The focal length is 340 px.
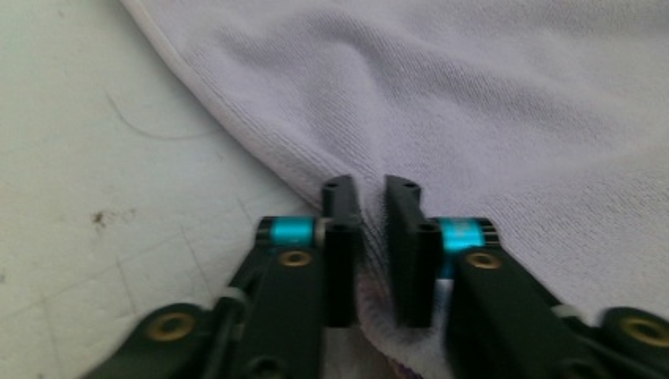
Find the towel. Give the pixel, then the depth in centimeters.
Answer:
(504, 125), 13.3 centimeters

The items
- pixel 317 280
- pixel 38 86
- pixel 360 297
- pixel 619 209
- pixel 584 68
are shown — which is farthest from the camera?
pixel 584 68

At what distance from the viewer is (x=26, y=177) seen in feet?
0.359

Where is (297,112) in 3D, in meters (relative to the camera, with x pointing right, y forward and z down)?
(-0.012, 0.117, -0.026)

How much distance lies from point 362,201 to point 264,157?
3.3 cm

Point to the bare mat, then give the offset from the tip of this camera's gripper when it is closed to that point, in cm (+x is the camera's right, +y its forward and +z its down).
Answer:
(103, 196), offset (-8.5, -0.3, -0.4)

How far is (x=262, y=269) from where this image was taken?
73 millimetres

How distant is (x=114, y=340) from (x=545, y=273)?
0.388 ft

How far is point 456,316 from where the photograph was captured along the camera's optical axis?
0.070m

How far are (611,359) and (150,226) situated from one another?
114mm

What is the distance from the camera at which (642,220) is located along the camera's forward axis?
10.7cm

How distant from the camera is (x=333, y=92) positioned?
12.1 cm

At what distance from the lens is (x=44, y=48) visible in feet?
0.462

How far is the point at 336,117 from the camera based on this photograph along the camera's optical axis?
113 mm

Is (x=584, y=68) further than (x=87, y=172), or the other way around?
(x=584, y=68)

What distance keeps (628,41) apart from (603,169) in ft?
0.356

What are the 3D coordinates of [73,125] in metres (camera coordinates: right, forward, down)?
(-0.094, 0.122, -0.023)

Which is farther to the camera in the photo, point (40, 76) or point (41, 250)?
point (40, 76)

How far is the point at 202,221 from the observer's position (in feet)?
0.358
